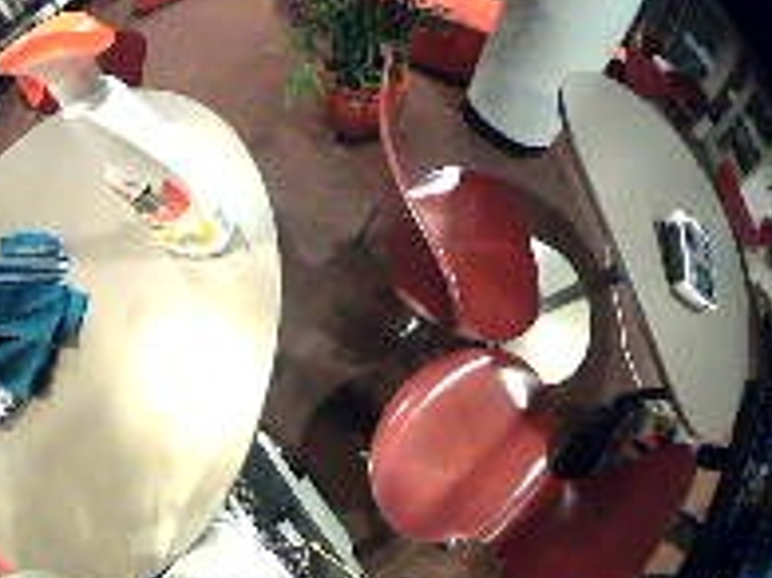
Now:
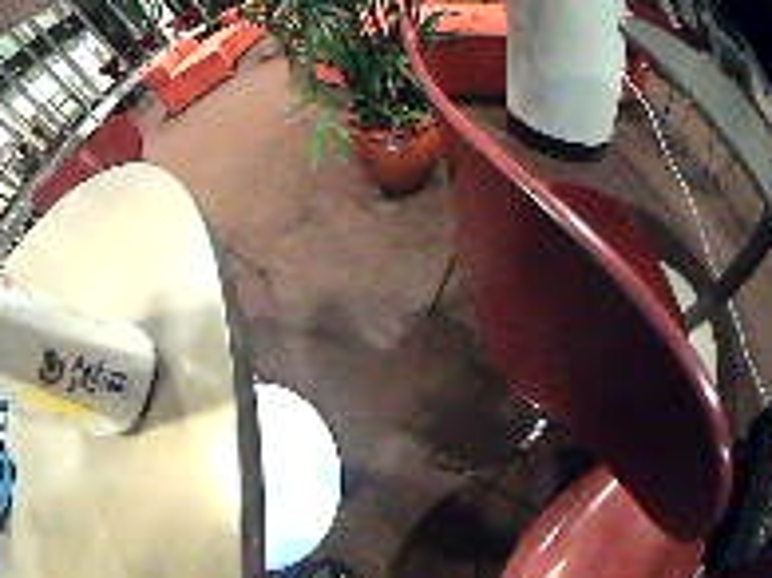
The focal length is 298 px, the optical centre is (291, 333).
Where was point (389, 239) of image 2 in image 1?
[334, 178]
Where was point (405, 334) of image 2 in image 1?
[333, 256]
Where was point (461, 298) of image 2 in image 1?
[380, 236]
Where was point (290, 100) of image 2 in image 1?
[270, 30]
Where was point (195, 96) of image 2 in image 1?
[169, 0]
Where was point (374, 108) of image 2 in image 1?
[349, 71]
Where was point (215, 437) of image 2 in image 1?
[269, 254]
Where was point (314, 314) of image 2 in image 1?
hidden
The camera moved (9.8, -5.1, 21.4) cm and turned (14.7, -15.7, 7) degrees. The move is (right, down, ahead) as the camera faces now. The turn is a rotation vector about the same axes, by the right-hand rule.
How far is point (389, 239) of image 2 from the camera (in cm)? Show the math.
In image 1: (334, 178)
Lens distortion: too large to triangulate
Estimated depth ≈ 104.1 cm
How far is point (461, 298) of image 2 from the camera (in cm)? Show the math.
In image 1: (380, 236)
Lens distortion: too large to triangulate
Estimated depth ≈ 86.0 cm
